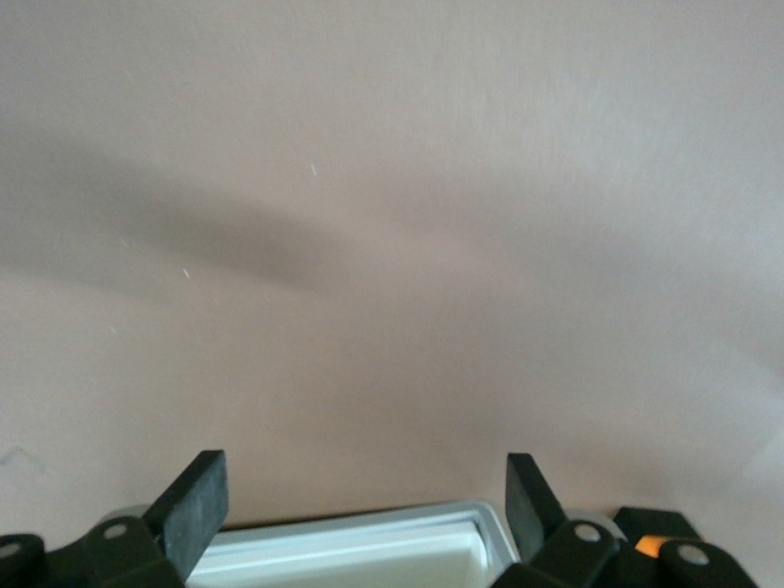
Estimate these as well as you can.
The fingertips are 0.15 meters off the table.
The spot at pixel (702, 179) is 0.00 meters above the table.
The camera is 0.27 meters above the table.
